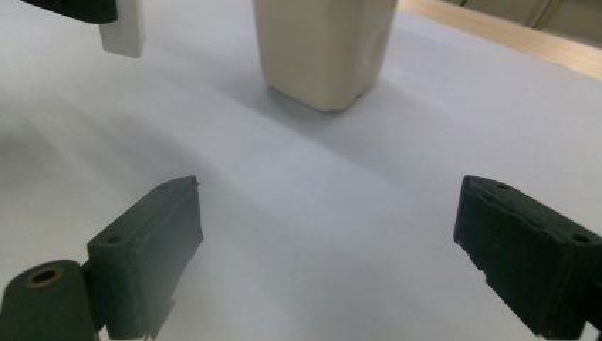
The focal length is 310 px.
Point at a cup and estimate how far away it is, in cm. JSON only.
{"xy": [323, 49], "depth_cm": 19.0}
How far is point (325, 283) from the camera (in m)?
0.161
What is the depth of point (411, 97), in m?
0.252
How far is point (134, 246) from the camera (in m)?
0.061
